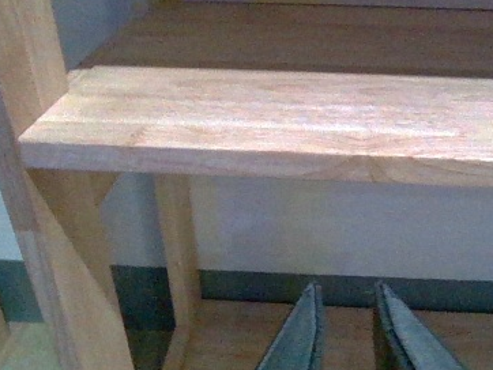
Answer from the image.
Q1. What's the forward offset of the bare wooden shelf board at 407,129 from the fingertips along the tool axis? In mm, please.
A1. Approx. 191 mm

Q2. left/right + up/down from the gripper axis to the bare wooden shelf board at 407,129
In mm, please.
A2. 50 mm right, then 52 mm down

